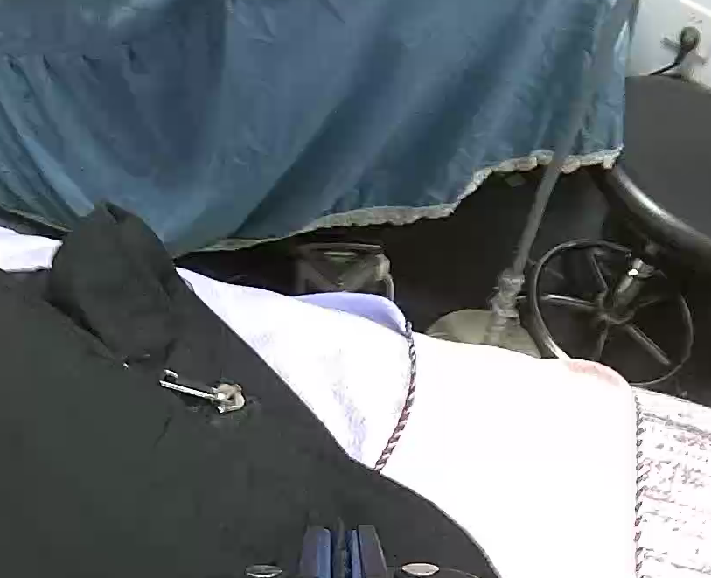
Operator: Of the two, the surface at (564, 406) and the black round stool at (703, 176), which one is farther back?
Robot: the black round stool at (703, 176)
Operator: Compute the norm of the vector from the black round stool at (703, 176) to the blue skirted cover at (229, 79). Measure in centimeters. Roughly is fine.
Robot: approx. 57 cm
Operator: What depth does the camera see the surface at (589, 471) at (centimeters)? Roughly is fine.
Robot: approx. 21 cm
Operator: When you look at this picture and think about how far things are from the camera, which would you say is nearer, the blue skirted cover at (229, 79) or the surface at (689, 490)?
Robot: the surface at (689, 490)
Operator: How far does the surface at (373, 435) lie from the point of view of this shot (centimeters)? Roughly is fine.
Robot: approx. 22 cm
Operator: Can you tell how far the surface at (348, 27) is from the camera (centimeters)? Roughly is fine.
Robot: approx. 56 cm
